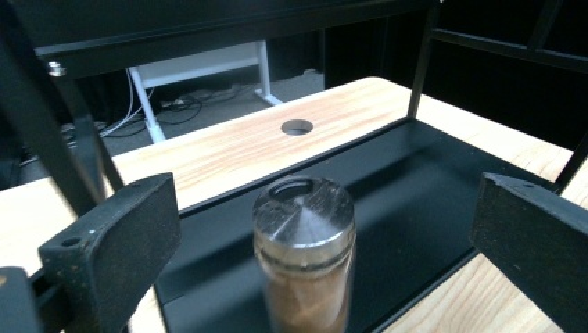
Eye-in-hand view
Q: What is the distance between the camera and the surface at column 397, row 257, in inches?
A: 9.3 inches.
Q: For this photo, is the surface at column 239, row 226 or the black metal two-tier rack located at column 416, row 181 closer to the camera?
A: The surface at column 239, row 226.
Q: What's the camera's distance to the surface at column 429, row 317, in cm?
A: 20.1 centimeters.
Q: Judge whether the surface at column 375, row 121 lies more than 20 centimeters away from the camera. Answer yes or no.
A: Yes.
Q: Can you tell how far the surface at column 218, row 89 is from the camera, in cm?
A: 228.5 centimeters.
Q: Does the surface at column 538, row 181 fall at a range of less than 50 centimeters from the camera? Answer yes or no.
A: Yes.
